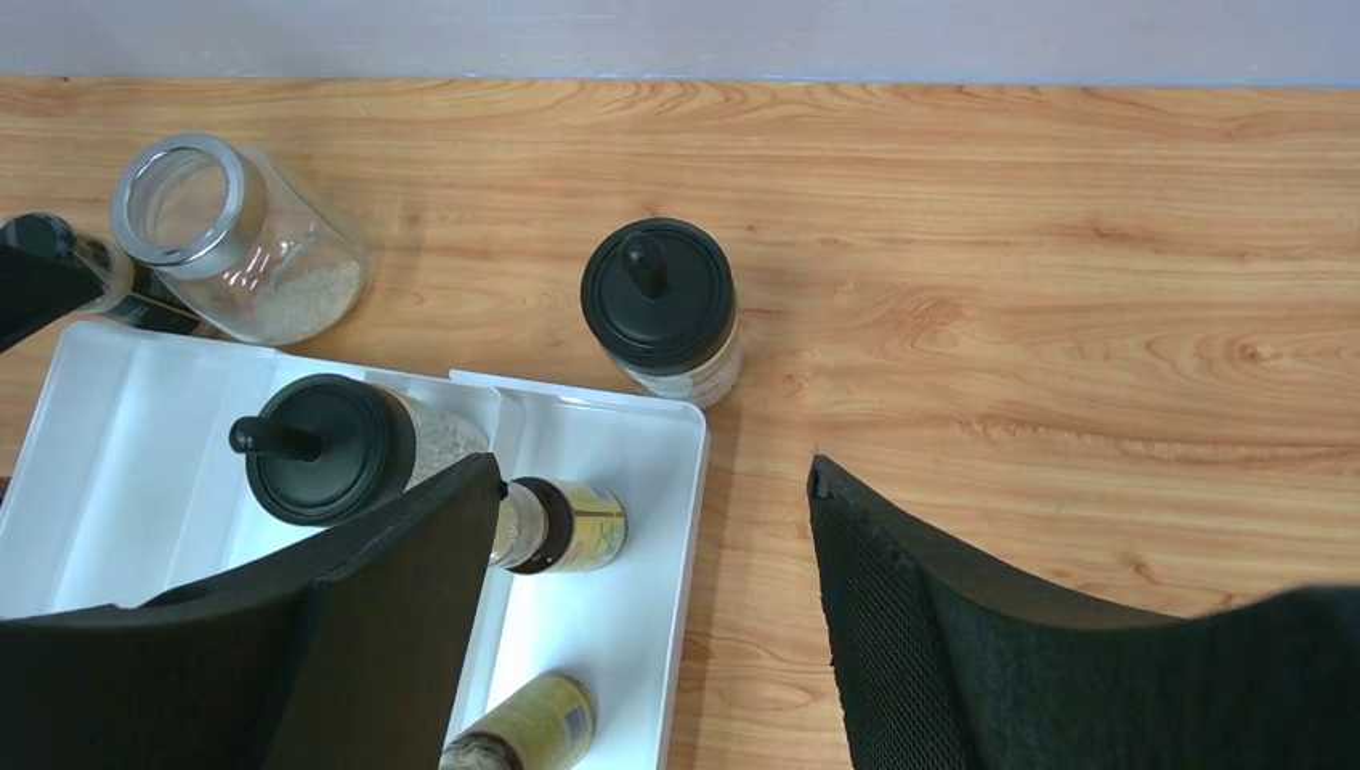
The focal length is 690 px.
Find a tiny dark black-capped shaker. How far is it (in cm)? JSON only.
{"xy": [658, 292], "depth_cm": 26.9}
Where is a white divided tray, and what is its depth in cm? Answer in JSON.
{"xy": [133, 517], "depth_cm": 39.7}
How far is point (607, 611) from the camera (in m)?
0.35
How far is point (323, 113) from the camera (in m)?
0.45
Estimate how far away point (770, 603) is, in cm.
34.7
